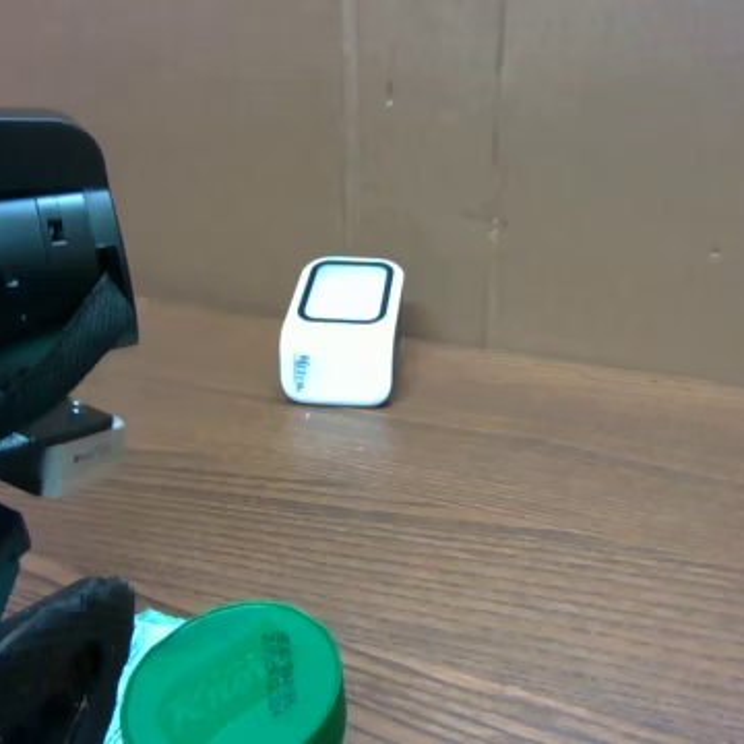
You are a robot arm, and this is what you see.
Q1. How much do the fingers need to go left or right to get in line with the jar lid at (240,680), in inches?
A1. 2.6 inches to the left or so.

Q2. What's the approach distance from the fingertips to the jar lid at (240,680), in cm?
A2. That'd be 7.6 centimeters.

